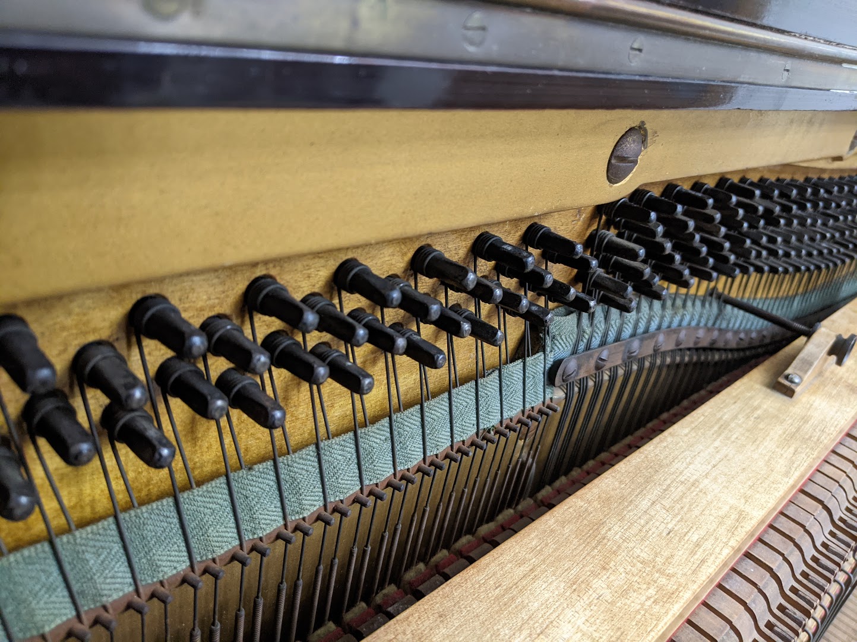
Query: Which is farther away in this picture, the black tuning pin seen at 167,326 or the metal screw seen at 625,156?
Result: The metal screw.
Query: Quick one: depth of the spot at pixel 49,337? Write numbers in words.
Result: Twenty-two centimetres.
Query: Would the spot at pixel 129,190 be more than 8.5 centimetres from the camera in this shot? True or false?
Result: True.
